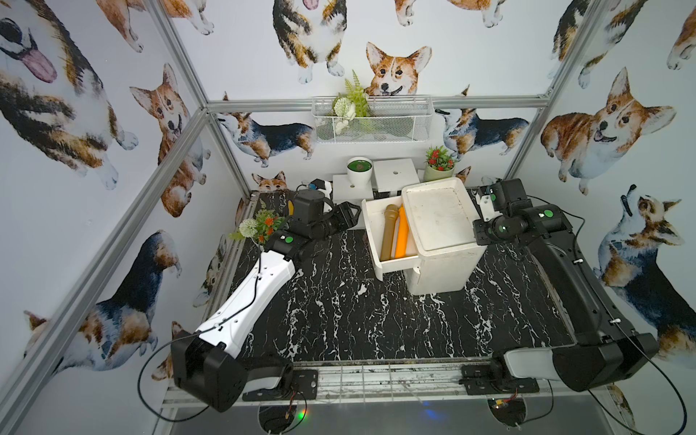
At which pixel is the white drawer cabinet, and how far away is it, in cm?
(439, 218), 83.2 cm
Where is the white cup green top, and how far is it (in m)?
(359, 169), 0.988 m
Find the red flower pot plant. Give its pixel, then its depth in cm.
(439, 163), 95.1 cm
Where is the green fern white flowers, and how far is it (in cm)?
(354, 102), 82.6 cm
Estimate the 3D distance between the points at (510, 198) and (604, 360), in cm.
30.1
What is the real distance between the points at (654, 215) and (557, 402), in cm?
52.7
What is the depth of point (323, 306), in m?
0.901
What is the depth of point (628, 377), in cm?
43.6
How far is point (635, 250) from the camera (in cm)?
68.2
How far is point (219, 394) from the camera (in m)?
0.396
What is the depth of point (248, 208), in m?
1.217
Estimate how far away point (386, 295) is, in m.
0.925
